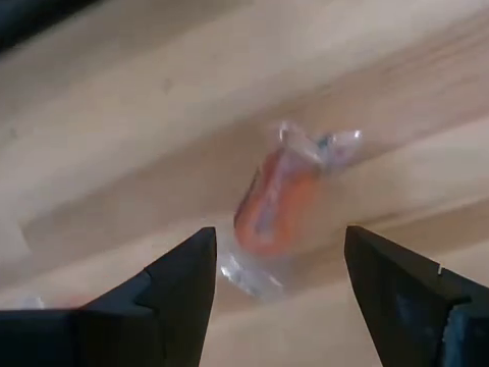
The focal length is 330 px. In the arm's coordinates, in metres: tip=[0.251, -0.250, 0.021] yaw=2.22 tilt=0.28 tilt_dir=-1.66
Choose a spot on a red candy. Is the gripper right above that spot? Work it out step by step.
Red candy: pixel (273, 207)
Where the gripper would land: (296, 217)
Error right in the image ~ -0.009 m
Error up in the image ~ 0.004 m
Image right, in the arm's axes = (cos(yaw), sin(yaw)) = (cos(2.22), sin(2.22)) = (-0.605, 0.797)
Image up, in the arm's axes = (-sin(yaw), cos(yaw)) = (-0.797, -0.605)
Move = error right * image right + error up * image up = -0.009 * (-0.605, 0.797) + 0.004 * (-0.797, -0.605) = (0.002, -0.010) m
Target = tip + move = (0.251, -0.250) + (0.002, -0.010) = (0.253, -0.260) m
Distance to move = sqrt(0.002**2 + (-0.010)**2) = 0.010 m
Lined up (within 0.02 m)? 0.010 < 0.02, so yes
